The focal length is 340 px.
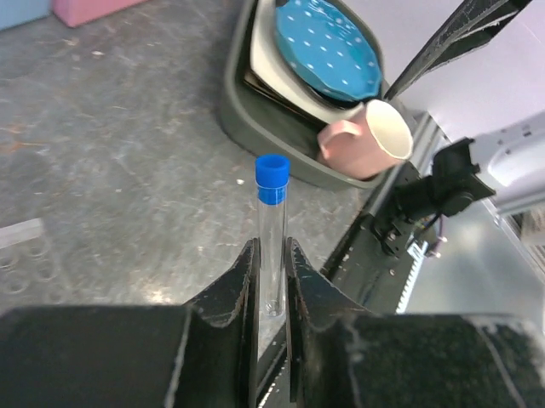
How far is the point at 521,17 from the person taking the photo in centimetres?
57.4

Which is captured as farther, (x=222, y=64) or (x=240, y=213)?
(x=222, y=64)

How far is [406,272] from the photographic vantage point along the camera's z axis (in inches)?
20.32

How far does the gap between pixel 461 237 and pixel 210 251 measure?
1.723 ft

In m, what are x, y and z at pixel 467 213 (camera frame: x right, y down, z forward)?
(0.398, 0.018, 0.695)

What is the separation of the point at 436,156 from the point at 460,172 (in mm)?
54

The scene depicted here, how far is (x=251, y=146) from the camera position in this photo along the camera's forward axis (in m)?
0.40

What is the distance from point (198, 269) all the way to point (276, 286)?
0.20 m

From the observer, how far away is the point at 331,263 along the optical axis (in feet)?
1.46

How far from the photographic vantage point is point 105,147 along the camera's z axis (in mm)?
322

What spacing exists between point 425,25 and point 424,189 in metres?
0.37

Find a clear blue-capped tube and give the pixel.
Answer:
(272, 183)

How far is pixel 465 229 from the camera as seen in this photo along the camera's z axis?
0.67 m

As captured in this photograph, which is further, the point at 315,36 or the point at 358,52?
the point at 358,52

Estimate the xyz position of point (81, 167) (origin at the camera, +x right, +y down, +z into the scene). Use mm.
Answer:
(-180, -35, 304)

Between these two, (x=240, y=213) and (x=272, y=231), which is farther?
(x=240, y=213)

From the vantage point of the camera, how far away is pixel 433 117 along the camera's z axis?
75.8 centimetres

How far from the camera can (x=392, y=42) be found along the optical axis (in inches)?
27.49
